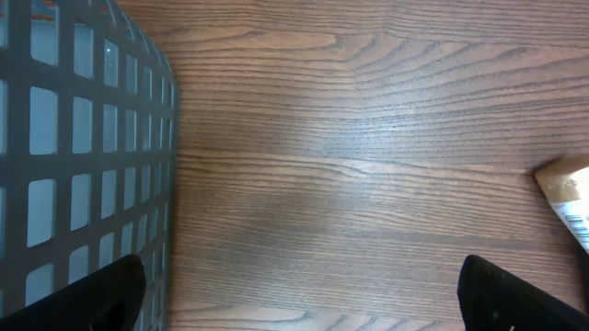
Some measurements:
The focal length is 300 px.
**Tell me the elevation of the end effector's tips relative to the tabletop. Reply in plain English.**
The tips are 214 mm up.

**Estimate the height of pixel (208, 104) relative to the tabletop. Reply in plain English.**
It's 0 mm up.

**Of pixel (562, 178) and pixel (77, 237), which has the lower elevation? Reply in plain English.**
It's pixel (562, 178).

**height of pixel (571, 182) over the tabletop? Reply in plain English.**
It's 39 mm up.

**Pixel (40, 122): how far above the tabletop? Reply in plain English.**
Its height is 192 mm.

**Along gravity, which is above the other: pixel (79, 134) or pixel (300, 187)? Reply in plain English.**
Pixel (79, 134) is higher.

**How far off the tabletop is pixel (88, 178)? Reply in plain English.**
Its height is 162 mm.

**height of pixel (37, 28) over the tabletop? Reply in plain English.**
It's 193 mm up.

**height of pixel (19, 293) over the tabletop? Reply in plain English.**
Its height is 202 mm.

